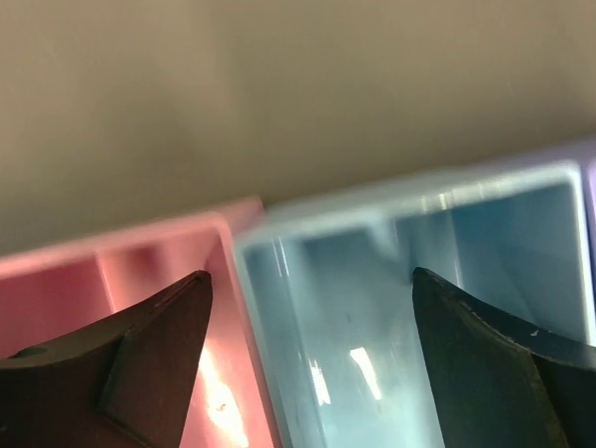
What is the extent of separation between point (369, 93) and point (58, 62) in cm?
11.4

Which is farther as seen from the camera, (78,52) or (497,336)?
(78,52)

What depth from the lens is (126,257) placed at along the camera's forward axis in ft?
0.504

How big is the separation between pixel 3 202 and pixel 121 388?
0.367 ft

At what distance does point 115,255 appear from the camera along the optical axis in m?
0.154

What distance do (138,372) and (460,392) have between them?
0.260ft

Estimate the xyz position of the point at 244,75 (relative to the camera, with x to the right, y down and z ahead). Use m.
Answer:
(-0.020, -0.054, 0.143)

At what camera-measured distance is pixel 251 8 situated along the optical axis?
139 millimetres

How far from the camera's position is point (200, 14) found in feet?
0.459

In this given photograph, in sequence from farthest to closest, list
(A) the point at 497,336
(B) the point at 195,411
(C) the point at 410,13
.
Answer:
1. (B) the point at 195,411
2. (C) the point at 410,13
3. (A) the point at 497,336

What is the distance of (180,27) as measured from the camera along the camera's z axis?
0.461 ft

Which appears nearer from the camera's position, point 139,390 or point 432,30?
point 139,390

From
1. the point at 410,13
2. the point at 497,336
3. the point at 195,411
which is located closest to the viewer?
the point at 497,336

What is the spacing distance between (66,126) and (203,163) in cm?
5.3

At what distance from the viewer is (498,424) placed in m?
0.077

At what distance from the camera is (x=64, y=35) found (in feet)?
0.465

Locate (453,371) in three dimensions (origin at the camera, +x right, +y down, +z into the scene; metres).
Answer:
(0.042, 0.039, 0.102)

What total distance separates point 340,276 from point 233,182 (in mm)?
55

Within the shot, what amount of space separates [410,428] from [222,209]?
11.9 centimetres

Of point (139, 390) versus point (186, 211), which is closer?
point (139, 390)

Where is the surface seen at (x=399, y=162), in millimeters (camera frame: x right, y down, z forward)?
(38, -23, 146)

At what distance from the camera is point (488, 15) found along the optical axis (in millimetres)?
138

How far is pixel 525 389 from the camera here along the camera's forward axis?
6.6 centimetres
